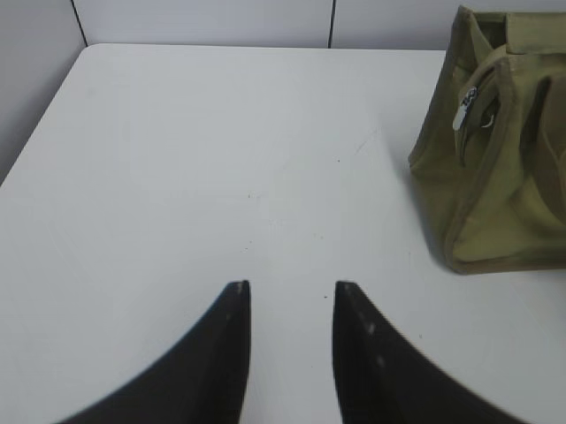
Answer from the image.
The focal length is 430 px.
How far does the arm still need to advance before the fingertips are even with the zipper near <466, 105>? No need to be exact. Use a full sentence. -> Measured along the approach axis, the fingertips are short of the zipper near <466, 105> by 27 centimeters.
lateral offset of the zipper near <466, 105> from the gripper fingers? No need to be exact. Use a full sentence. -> Seen from the wrist camera, the zipper near <466, 105> is offset from the fingertips by 15 centimeters right.
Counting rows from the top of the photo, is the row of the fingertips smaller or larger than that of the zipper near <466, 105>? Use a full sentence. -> The row number is larger for the fingertips.
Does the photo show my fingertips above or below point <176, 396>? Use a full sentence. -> In the photo, the fingertips are above point <176, 396>.
